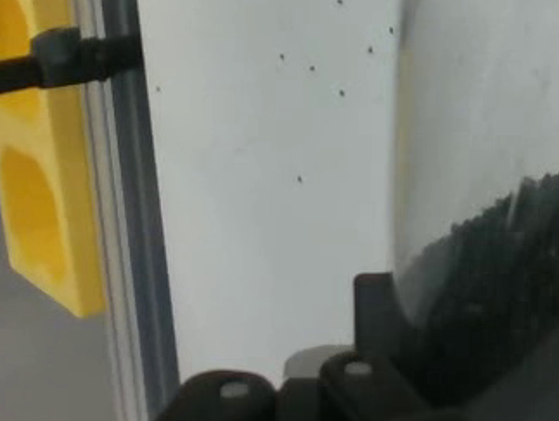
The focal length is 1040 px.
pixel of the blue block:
not in frame
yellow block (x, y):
column 32, row 116
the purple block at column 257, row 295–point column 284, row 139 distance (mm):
not found
